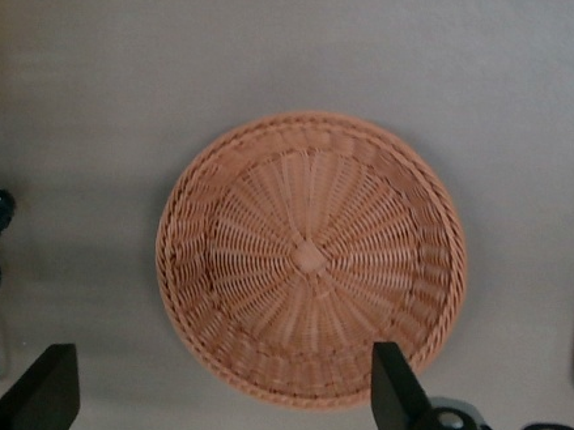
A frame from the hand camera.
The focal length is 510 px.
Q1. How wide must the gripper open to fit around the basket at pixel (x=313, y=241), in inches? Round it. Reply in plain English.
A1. 11 inches

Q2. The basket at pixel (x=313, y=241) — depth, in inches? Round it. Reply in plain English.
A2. About 20 inches.

